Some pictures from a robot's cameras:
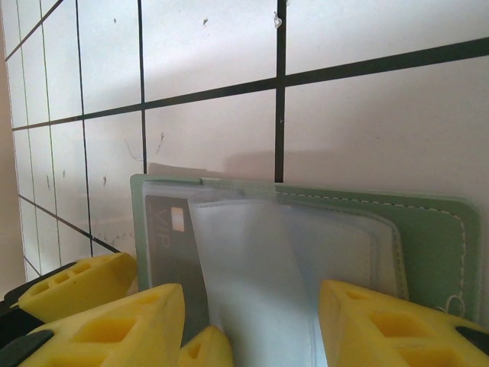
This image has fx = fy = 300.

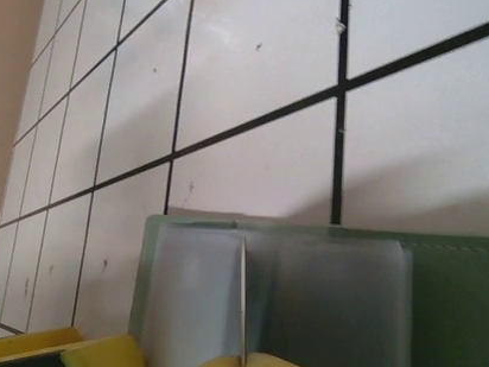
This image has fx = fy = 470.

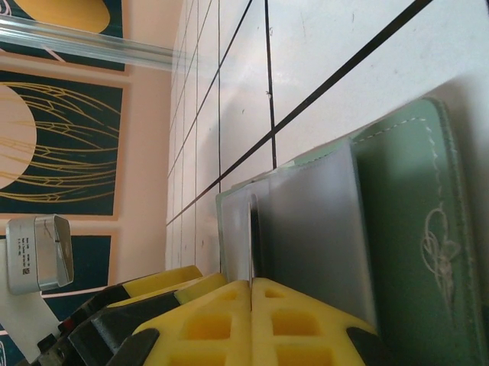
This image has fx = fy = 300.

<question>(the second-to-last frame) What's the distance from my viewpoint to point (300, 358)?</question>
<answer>12.1 centimetres</answer>
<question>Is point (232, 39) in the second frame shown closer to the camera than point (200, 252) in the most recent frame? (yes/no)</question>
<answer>yes</answer>
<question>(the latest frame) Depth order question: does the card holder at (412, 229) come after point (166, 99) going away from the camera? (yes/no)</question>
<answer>no</answer>
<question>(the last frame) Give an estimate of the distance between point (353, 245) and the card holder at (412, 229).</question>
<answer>1.8 centimetres</answer>
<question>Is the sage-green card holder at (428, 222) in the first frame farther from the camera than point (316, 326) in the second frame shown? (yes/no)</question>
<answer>no</answer>
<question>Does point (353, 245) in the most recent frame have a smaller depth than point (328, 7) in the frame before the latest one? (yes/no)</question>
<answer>yes</answer>
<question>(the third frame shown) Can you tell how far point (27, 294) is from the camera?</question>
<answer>17.2 centimetres</answer>
